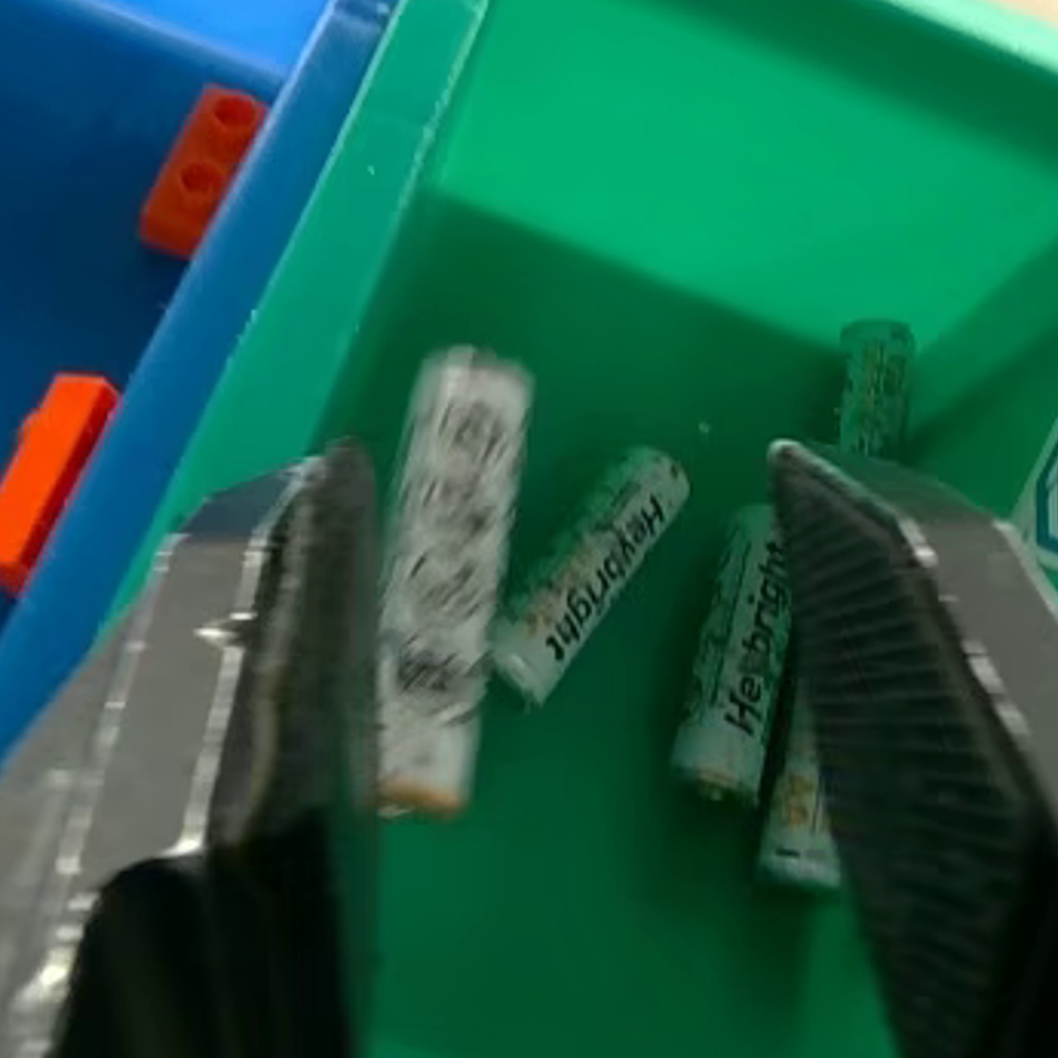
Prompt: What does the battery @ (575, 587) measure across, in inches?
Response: 0.5 in wide.

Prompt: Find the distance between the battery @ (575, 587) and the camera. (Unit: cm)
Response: That's 19.3 cm.

